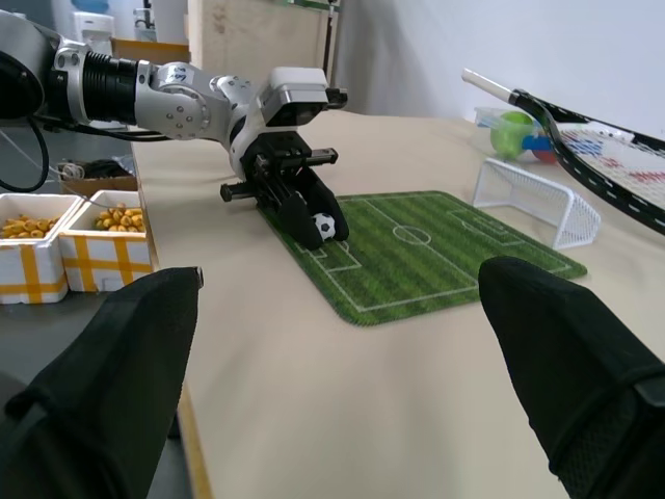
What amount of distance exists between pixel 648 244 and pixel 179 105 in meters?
0.466

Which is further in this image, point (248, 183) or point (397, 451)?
point (248, 183)

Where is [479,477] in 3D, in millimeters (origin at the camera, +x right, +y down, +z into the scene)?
(59, 90, 158)

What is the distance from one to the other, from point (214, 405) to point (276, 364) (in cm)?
3.7

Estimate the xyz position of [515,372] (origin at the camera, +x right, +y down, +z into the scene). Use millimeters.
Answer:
(40, 27, 87)

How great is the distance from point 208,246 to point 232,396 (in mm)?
146

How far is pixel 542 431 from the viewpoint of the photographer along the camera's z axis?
7.7cm

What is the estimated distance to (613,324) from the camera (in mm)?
66

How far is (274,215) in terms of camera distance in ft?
1.195

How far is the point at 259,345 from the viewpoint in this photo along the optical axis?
21.4cm

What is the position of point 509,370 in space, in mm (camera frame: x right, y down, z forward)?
(41, 27, 91)

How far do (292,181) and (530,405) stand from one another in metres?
0.295

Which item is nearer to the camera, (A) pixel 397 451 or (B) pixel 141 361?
(B) pixel 141 361

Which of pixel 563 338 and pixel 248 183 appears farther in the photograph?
pixel 248 183

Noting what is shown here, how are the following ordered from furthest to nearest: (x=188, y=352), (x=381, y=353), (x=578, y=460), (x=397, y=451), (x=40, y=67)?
(x=40, y=67), (x=381, y=353), (x=397, y=451), (x=188, y=352), (x=578, y=460)

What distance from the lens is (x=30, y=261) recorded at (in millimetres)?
1224

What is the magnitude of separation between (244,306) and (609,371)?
0.206m

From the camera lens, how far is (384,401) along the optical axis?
189 mm

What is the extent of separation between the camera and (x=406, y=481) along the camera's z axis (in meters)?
0.154

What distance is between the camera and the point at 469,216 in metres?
0.416

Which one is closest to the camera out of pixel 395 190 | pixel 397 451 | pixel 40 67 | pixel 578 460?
pixel 578 460

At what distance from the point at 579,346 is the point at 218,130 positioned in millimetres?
362

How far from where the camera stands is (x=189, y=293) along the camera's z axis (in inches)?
3.60
